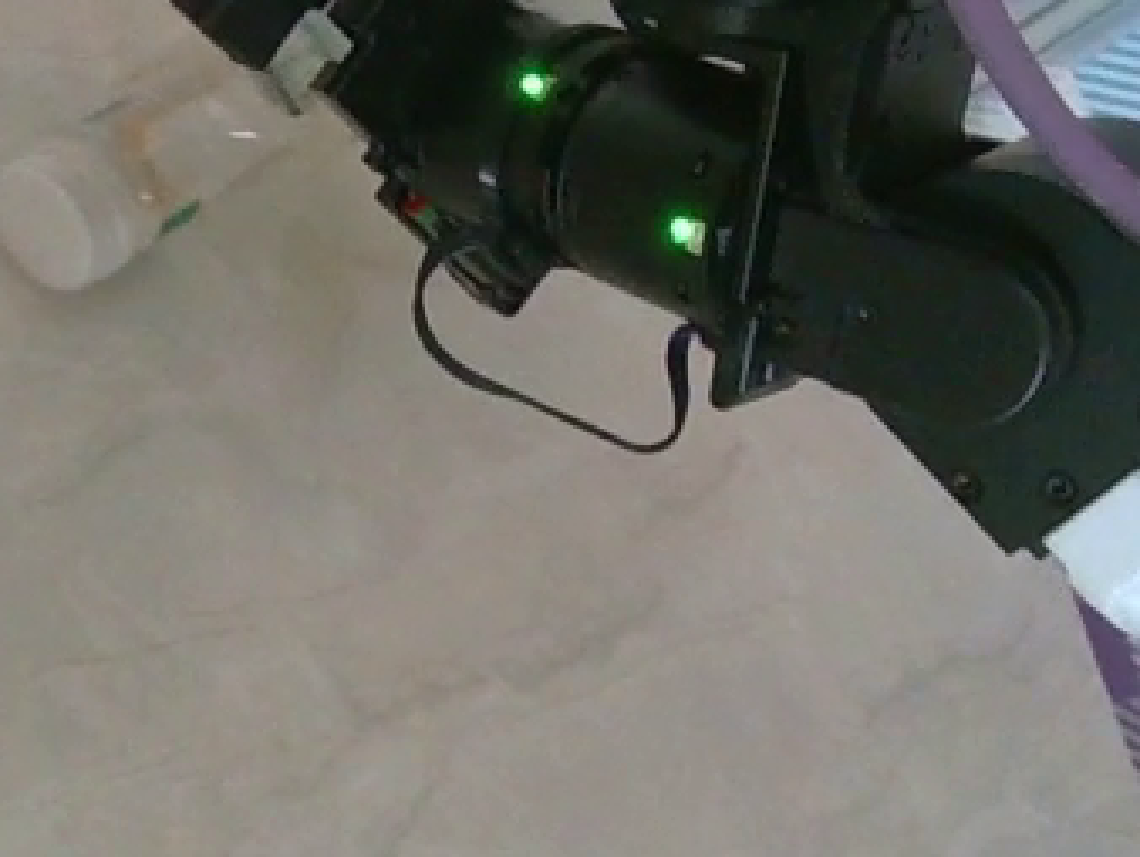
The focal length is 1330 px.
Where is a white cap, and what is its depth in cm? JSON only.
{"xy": [69, 217], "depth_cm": 35.7}
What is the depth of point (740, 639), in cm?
51.9
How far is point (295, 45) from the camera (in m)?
0.34
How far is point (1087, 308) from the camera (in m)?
0.23
